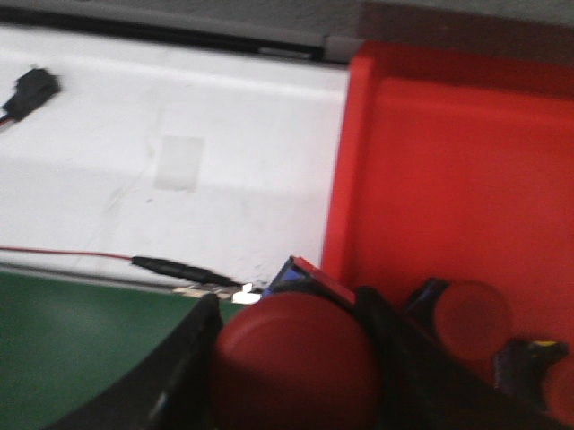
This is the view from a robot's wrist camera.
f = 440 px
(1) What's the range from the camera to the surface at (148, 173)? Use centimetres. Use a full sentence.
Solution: The surface at (148, 173) appears at a camera distance of 32.1 cm.
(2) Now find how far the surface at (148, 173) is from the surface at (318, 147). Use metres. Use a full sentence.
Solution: The surface at (318, 147) and the surface at (148, 173) sit about 0.125 m from each other.
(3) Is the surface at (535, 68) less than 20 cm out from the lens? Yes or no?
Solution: No
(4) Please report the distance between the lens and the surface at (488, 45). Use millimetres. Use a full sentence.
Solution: The distance between the lens and the surface at (488, 45) is 264 mm.
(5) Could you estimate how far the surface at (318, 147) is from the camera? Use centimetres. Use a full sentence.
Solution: The distance from the camera to the surface at (318, 147) is 32.4 cm.
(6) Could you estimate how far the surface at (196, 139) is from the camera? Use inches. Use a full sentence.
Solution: The depth of the surface at (196, 139) is 12.9 in.
